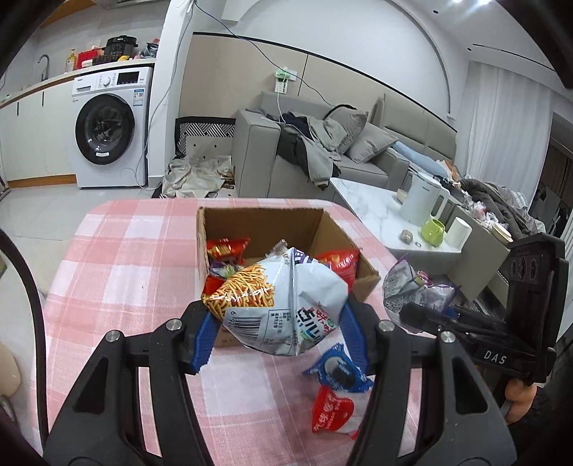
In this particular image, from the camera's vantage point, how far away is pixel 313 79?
2380 millimetres

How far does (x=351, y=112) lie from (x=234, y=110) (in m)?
1.392

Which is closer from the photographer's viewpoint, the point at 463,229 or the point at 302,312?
the point at 302,312

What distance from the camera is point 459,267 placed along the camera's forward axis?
1206 millimetres

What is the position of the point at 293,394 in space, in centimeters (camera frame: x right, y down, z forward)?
(2.0, 25.2, 25.8)

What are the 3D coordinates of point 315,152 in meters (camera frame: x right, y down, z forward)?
(0.277, -0.575, 1.652)

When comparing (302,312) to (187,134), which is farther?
(187,134)

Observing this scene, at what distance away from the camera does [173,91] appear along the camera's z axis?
1.551 meters

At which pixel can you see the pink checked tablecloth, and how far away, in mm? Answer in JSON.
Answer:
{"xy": [125, 258], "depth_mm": 400}

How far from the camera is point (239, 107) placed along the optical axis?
2401 millimetres

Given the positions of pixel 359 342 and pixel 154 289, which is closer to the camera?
pixel 359 342

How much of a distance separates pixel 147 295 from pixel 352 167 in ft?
6.759

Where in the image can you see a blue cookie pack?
(338,371)

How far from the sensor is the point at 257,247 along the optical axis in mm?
446

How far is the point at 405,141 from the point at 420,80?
125.2 cm

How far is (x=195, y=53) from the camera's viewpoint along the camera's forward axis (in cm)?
186.5

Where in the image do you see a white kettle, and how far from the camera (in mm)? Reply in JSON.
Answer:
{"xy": [423, 200], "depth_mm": 1103}

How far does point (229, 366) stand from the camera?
11.17 inches

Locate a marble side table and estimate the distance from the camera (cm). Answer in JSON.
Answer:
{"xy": [379, 212], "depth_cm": 119.1}

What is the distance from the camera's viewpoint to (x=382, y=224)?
1.066 metres

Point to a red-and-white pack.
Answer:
(331, 412)

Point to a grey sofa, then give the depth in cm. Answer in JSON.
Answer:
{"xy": [361, 172], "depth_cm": 206.1}

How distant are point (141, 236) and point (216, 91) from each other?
2436mm
